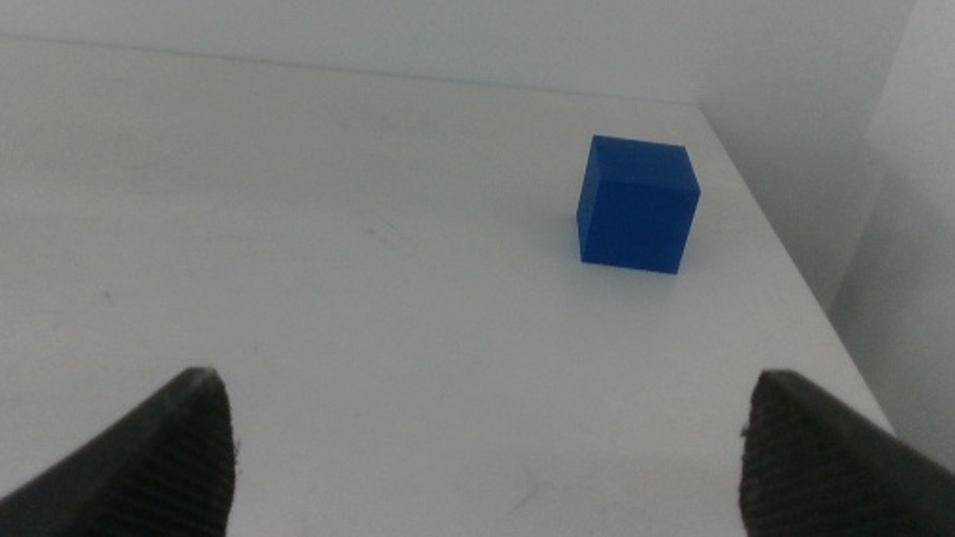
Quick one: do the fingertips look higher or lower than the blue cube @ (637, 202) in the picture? lower
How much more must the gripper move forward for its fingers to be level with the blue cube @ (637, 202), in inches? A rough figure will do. around 12 inches
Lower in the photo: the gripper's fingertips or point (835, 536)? point (835, 536)
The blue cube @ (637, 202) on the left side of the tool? nope
